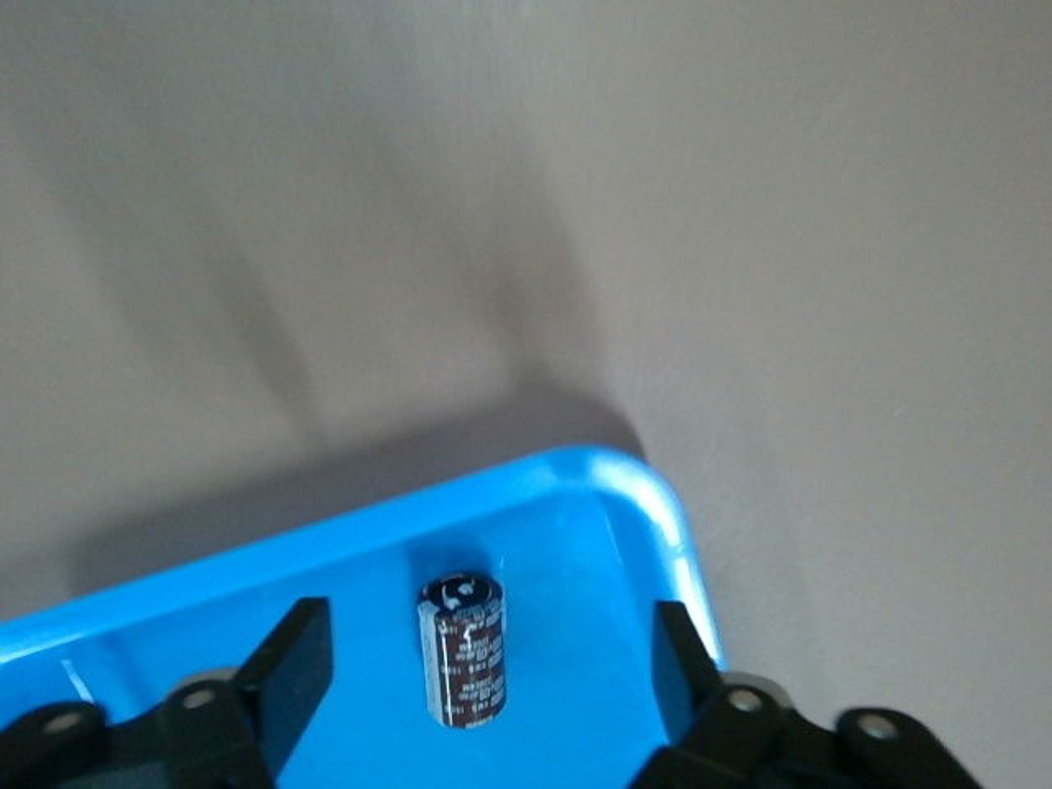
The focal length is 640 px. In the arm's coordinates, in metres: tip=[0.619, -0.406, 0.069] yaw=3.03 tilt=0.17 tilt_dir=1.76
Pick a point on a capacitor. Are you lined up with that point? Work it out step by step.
Capacitor: at (466, 650)
Going straight down, the gripper lands at: (492, 523)
Error right in the image ≈ -0.010 m
Error up in the image ≈ -0.034 m
Image right, in the arm's axes = (cos(yaw), sin(yaw)) = (cos(3.03), sin(3.03)) = (-0.994, 0.111)
Image up, in the arm's axes = (-sin(yaw), cos(yaw)) = (-0.111, -0.994)
Move = error right × image right + error up × image up = -0.010 × (-0.994, 0.111) + (-0.034) × (-0.111, -0.994) = (0.014, 0.033) m
New position = tip + move = (0.619, -0.406) + (0.014, 0.033) = (0.633, -0.373) m
Distance to move = √(0.014² + 0.033²) = 0.036 m
Lined up (within 0.02 m)? 0.036 ≥ 0.02, so no
